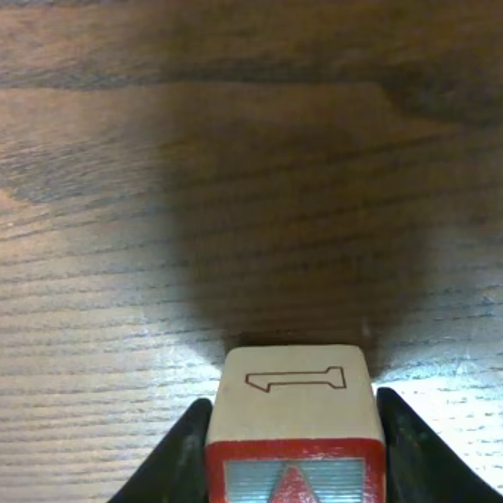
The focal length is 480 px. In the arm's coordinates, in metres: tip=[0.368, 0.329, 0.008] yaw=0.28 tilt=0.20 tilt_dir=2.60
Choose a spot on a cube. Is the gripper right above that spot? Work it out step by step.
Cube: pixel (296, 450)
Going straight down, the gripper lands at: (282, 437)
Gap right in the picture ~ 0.005 m
Gap up in the picture ~ 0.009 m (as if seen from straight overhead; perspective puts the point's pixel below the landing spot)
Picture right, in the arm's axes = (cos(yaw), sin(yaw)) = (cos(0.28), sin(0.28)) = (0.961, 0.276)
Picture up, in the arm's axes = (-sin(yaw), cos(yaw)) = (-0.276, 0.961)
Move = gap right * picture right + gap up * picture up = 0.005 * (0.961, 0.276) + 0.009 * (-0.276, 0.961) = (0.002, 0.010) m
New position = tip + move = (0.368, 0.329) + (0.002, 0.010) = (0.370, 0.339) m
Distance to move = sqrt(0.002**2 + 0.010**2) = 0.010 m
Lined up (within 0.02 m)? 0.010 < 0.02, so yes
